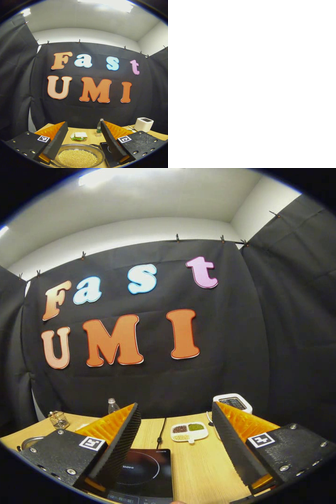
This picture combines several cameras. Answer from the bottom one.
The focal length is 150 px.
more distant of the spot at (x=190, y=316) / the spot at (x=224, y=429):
the spot at (x=190, y=316)
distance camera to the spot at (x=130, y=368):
82.7 cm
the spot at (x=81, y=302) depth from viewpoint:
84.9 cm
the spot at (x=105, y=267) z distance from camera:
88.7 cm
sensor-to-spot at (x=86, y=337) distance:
82.3 cm
